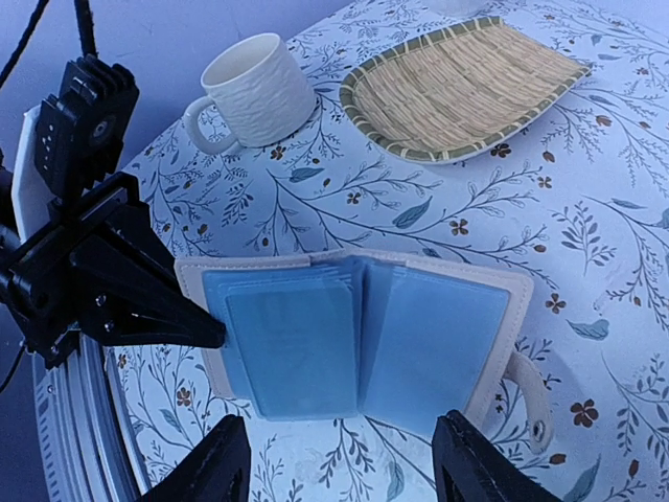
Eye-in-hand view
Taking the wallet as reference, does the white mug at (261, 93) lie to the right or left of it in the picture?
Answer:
left
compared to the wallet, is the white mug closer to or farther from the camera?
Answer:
farther
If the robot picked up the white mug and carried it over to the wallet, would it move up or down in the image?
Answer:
down
